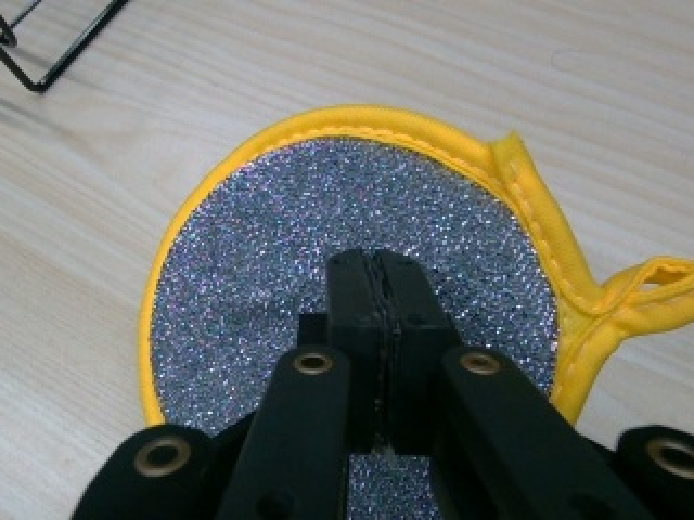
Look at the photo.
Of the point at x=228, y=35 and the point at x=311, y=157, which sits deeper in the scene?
the point at x=228, y=35

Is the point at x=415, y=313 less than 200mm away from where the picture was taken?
yes

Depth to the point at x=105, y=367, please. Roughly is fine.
177mm

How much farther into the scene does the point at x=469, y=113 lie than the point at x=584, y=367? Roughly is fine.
104mm

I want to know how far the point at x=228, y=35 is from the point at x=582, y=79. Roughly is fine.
175mm

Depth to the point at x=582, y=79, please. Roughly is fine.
224mm

